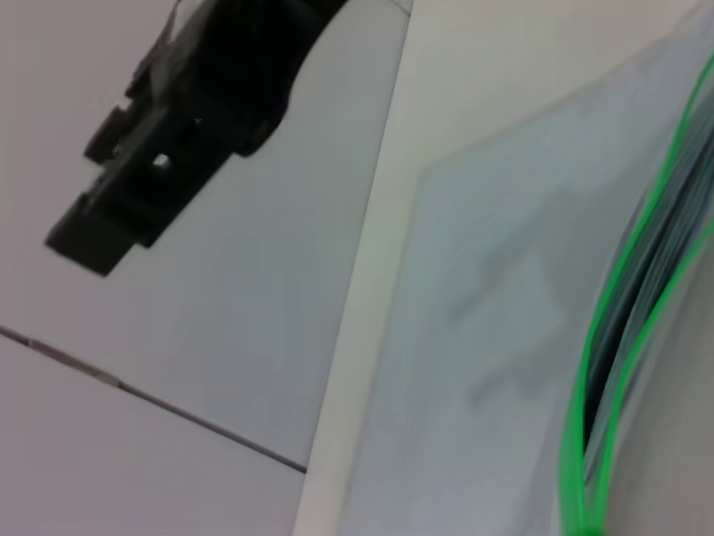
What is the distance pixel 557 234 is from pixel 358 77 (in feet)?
0.711

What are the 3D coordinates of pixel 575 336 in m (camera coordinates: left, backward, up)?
(-0.091, -0.315, -0.029)

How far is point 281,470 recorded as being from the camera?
0.416 m

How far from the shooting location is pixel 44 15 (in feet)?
1.210

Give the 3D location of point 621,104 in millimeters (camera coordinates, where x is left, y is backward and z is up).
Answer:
(-121, -345, 75)

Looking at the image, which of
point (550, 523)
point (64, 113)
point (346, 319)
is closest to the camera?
point (550, 523)

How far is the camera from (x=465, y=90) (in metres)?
0.456

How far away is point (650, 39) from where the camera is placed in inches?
13.53

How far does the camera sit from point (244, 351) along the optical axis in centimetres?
41.4

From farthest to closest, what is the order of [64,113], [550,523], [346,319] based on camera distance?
[346,319], [64,113], [550,523]

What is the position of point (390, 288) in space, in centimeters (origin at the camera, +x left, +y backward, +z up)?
(-2.0, -43.8, -1.2)

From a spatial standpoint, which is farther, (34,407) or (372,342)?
(372,342)

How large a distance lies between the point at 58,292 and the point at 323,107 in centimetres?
21.0

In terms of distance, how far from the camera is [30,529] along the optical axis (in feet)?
1.071

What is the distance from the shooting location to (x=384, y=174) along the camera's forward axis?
494 mm

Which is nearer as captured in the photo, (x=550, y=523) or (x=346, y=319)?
(x=550, y=523)

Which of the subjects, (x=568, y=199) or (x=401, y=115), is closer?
(x=568, y=199)

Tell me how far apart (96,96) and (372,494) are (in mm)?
246

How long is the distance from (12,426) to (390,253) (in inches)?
8.85

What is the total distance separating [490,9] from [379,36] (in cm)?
9.1

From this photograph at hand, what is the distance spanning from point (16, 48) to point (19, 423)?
0.579 feet

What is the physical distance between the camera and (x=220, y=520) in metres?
0.387

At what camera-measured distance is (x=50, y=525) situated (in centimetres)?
33.3
